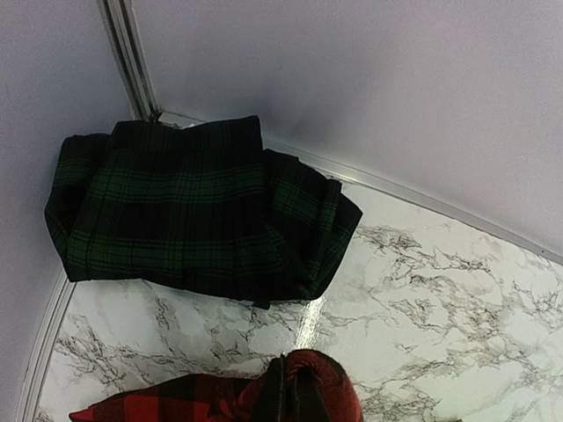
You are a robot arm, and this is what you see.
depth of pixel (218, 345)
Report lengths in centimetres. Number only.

31.8

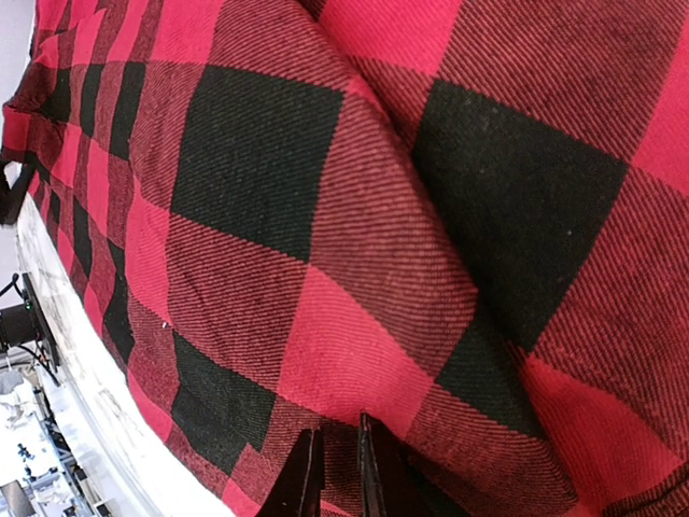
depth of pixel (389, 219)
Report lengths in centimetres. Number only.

6.6

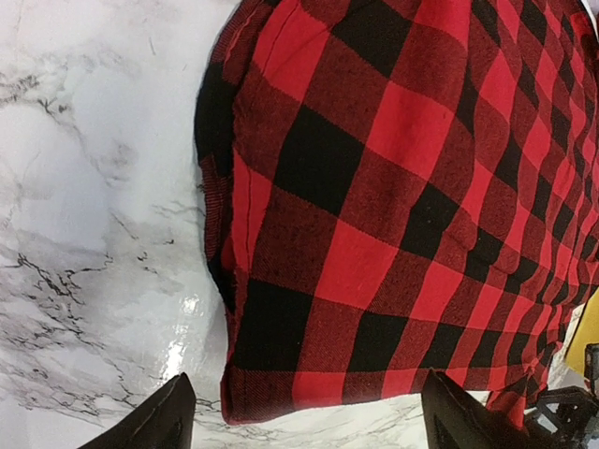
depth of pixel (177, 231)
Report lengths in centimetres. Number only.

12.6

